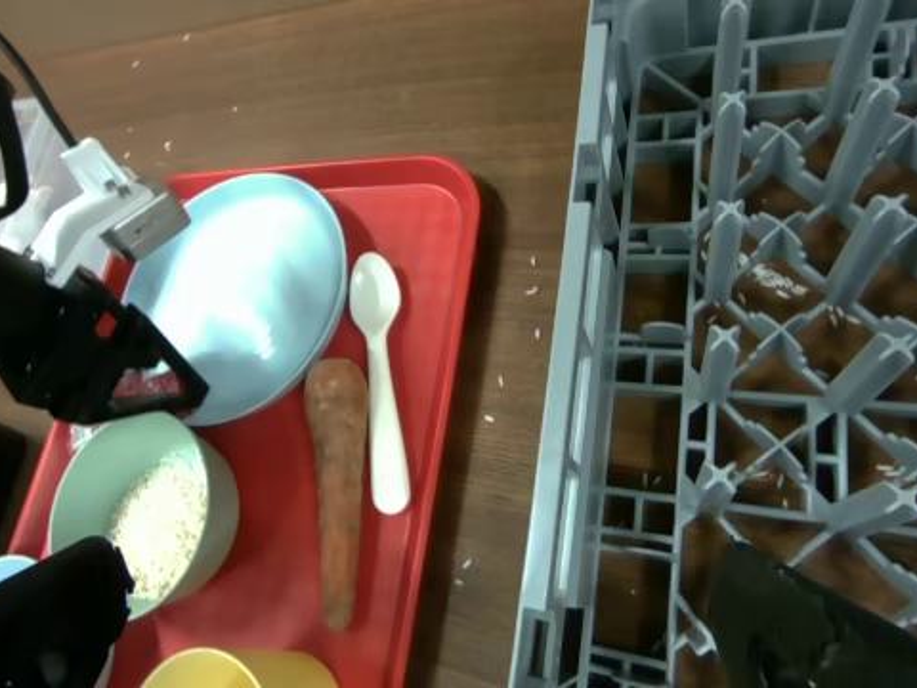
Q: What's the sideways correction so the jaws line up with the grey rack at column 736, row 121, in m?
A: 0.135 metres right
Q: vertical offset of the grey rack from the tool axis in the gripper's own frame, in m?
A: 0.048 metres up
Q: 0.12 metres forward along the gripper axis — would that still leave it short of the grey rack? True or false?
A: True
